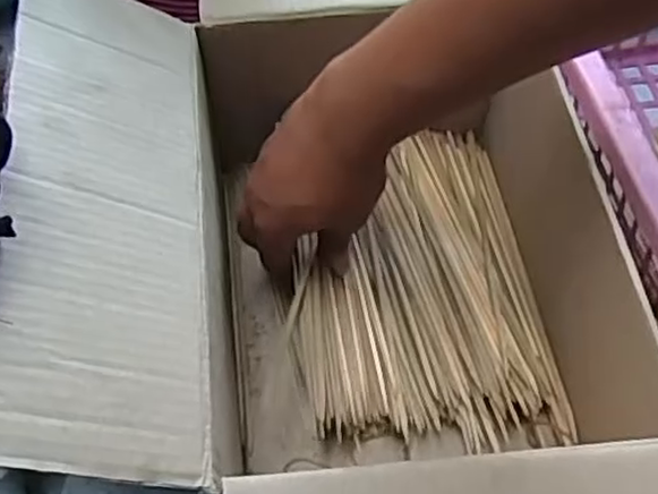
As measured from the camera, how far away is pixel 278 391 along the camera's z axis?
0.516m

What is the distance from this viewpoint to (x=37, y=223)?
0.355 m

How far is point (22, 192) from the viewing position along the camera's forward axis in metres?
0.358

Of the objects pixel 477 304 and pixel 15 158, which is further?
pixel 477 304

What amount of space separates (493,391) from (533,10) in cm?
24.0

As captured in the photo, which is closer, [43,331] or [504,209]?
[43,331]

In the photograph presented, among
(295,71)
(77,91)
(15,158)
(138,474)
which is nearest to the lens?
(138,474)

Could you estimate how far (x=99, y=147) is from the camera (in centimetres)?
39.9

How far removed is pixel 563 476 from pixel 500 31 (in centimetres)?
19.1

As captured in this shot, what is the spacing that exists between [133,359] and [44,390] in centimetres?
4.3

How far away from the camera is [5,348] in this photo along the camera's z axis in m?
0.317

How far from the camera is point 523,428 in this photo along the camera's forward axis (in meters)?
0.487

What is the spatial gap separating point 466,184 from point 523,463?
277 millimetres

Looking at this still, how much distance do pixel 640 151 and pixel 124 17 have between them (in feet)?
1.015

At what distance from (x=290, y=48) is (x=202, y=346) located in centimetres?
23.7

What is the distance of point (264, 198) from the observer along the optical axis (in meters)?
0.449

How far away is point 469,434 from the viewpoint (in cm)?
48.1

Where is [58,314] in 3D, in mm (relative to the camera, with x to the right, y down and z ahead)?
(-117, 29, 338)

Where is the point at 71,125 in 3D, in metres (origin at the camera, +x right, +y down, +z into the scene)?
(-0.130, -0.062, 0.396)

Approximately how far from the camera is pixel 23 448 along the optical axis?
302mm

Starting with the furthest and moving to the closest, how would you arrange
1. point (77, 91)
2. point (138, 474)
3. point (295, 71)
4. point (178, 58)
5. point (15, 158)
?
point (295, 71)
point (178, 58)
point (77, 91)
point (15, 158)
point (138, 474)

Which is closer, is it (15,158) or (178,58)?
(15,158)

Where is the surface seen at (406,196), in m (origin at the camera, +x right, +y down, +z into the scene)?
(0.054, -0.035, 0.553)
